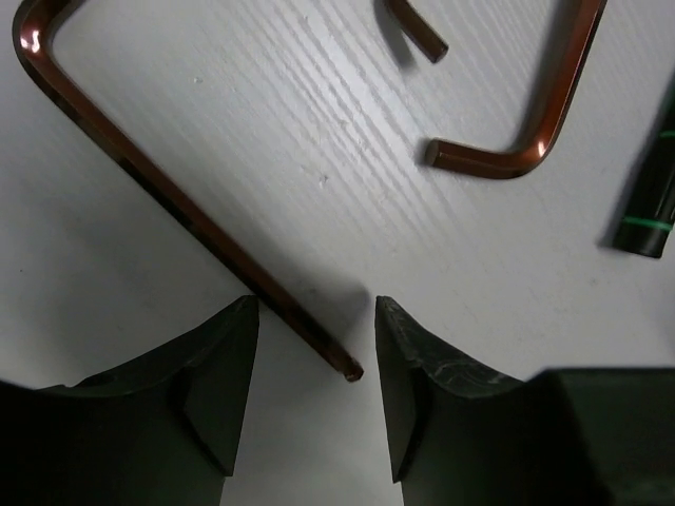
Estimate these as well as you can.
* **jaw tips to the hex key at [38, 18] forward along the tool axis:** 4.1 cm
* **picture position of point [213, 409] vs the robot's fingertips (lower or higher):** lower
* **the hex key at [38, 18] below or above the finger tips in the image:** above
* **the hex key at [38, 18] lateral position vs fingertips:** left: 7.5 cm
